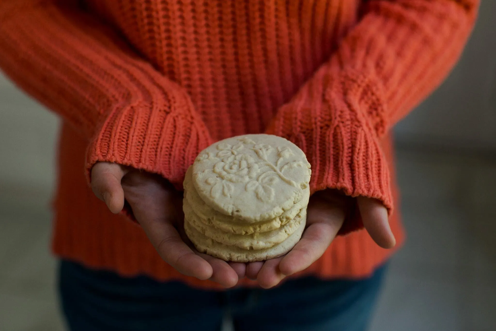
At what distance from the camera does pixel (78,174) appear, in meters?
Roughly 0.522 meters from the viewpoint.
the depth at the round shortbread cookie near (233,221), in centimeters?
I'd say 40.9 centimeters.
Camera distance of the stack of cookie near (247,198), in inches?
That's 15.9 inches.
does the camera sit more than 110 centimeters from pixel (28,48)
No
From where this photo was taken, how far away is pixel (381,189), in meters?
Looks like 0.403 meters.
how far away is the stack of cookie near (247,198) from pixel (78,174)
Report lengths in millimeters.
Looks like 175 millimeters.
